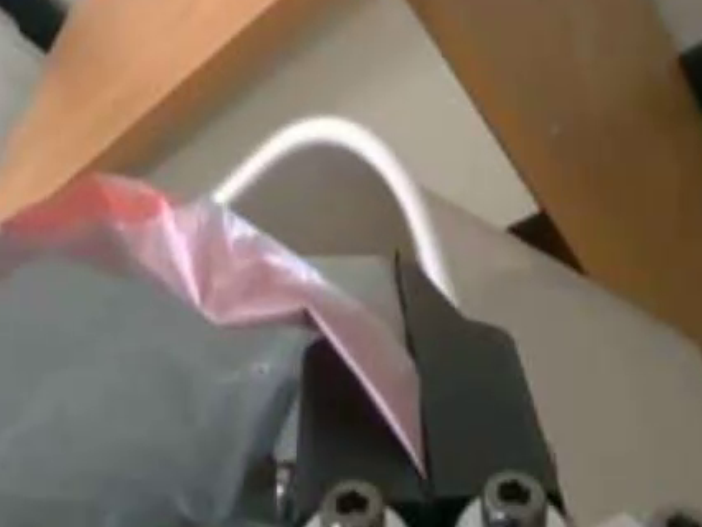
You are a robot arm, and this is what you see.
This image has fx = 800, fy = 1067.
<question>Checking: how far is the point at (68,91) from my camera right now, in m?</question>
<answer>0.550m</answer>
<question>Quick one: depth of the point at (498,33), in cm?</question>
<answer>40.2cm</answer>
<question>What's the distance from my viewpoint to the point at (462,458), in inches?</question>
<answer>4.0in</answer>
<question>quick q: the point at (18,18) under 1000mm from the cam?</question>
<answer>Yep</answer>
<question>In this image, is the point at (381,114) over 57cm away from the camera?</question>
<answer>Nope</answer>
